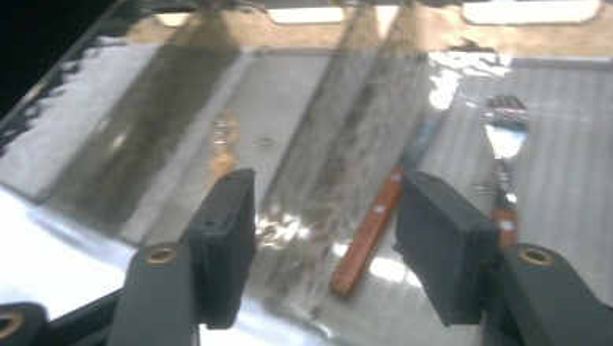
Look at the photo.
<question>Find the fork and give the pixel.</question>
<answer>(505,137)</answer>
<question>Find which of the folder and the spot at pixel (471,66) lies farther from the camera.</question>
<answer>Can't see any folder</answer>
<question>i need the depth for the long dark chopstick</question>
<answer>Not found</answer>
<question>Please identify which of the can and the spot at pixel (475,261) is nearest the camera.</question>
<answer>No can in this image</answer>
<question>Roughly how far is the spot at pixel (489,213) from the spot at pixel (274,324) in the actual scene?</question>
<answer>Approximately 16.0 cm</answer>
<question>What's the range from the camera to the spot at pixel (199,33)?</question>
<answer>Approximately 34.1 cm</answer>
